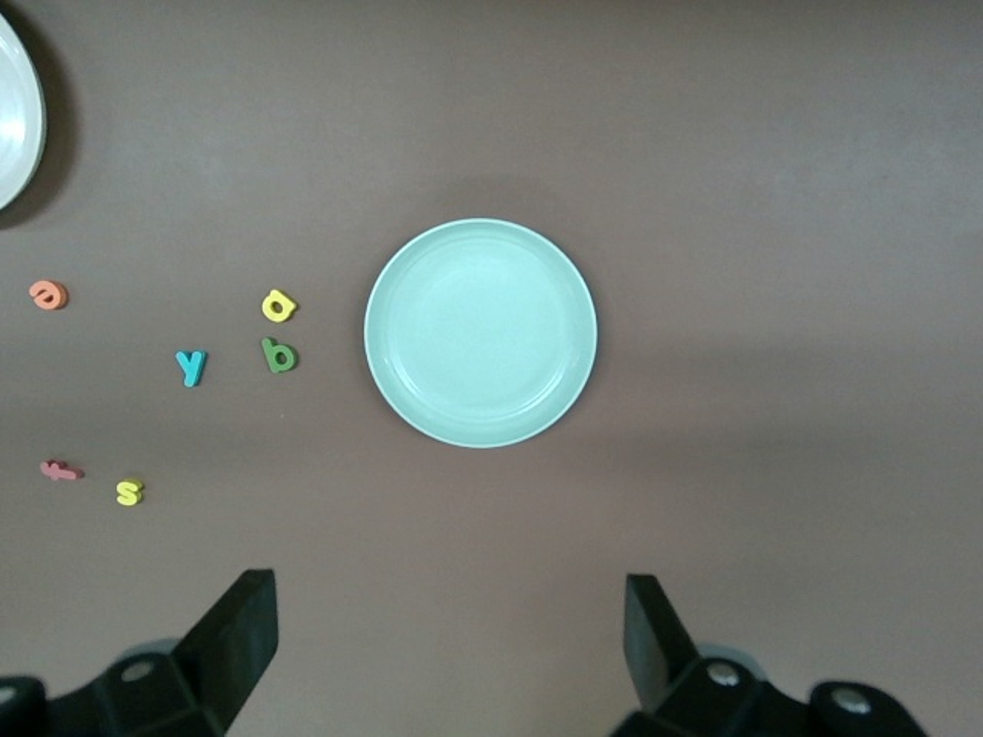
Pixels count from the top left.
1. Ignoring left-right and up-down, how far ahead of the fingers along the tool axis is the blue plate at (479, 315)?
14.6 inches
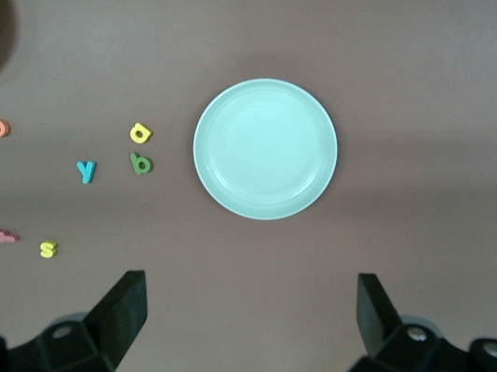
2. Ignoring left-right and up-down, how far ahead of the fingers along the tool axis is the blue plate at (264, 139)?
14.1 inches
